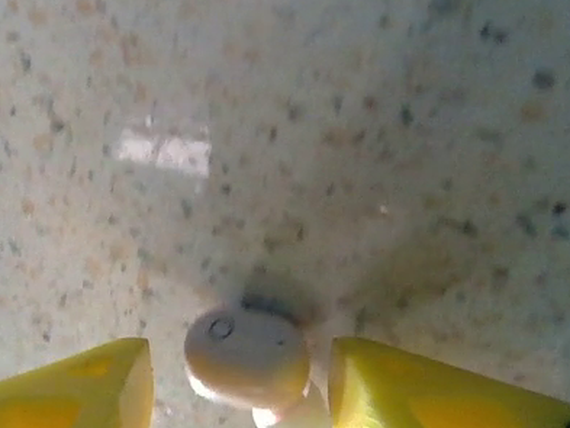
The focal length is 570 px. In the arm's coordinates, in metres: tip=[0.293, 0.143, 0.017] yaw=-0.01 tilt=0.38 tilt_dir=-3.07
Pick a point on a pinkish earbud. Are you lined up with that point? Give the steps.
Pinkish earbud: pixel (247, 353)
Spot straight below the gripper: (239, 366)
Offset right in the image ≈ 0.002 m
Offset up in the image ≈ 0.005 m
Image right, in the arm's axes = (cos(yaw), sin(yaw)) = (cos(-0.01), sin(-0.01)) = (1.000, -0.010)
Image up, in the arm's axes = (-sin(yaw), cos(yaw)) = (0.010, 1.000)
Move = offset right × image right + offset up × image up = 0.002 × (1.000, -0.010) + 0.005 × (0.010, 1.000) = (0.002, 0.005) m
Goal = tip + move = (0.293, 0.143) + (0.002, 0.005) = (0.295, 0.148) m
Length of the move = √(0.002² + 0.005²) = 0.005 m
Lined up (within 0.02 m)? 0.005 < 0.02, so yes
